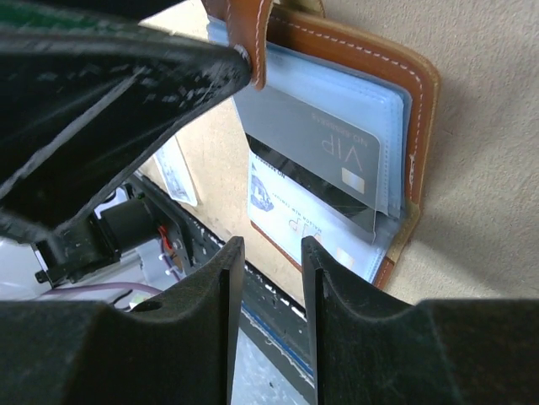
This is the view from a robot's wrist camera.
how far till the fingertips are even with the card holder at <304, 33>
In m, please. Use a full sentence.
The along-axis distance from the fingertips to the card holder at <304, 33> works out to 0.024 metres.
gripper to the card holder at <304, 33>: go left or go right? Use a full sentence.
For alignment with the card holder at <304, 33>, the direction of travel is right.
